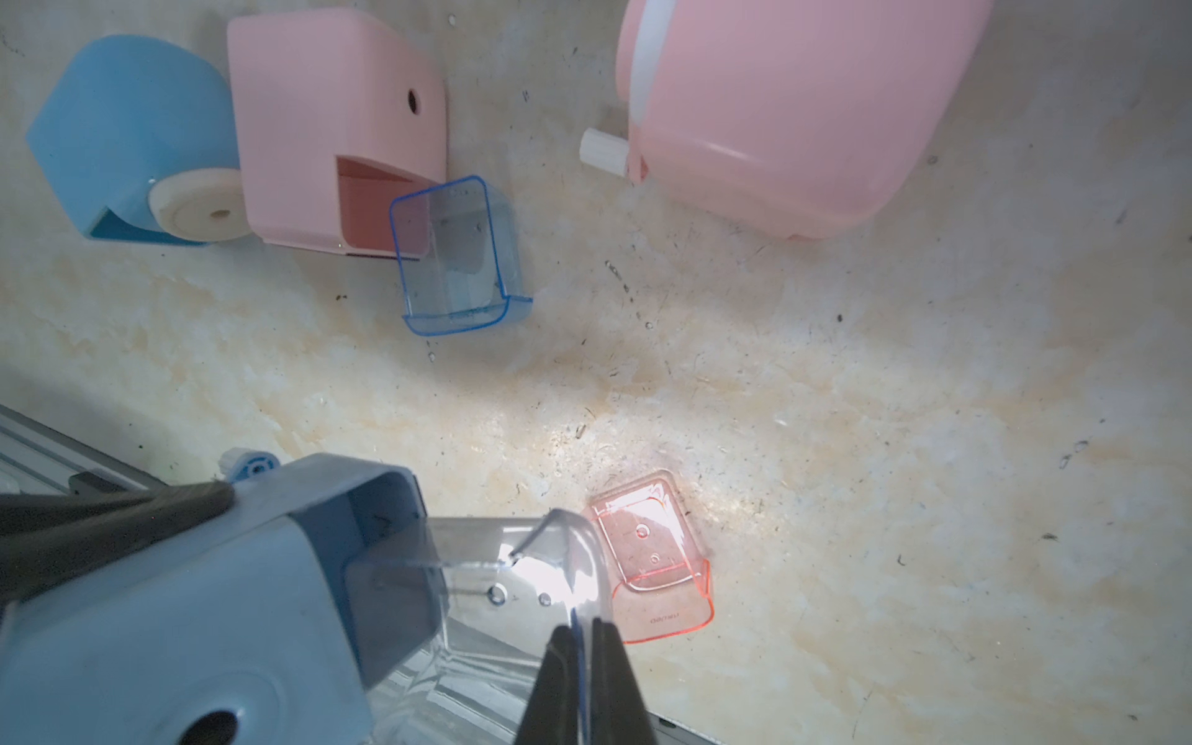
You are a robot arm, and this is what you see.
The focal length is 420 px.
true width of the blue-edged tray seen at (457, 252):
5.7 centimetres.
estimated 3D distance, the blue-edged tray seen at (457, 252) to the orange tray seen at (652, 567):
17.9 centimetres.
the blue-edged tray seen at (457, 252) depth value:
20.4 centimetres.
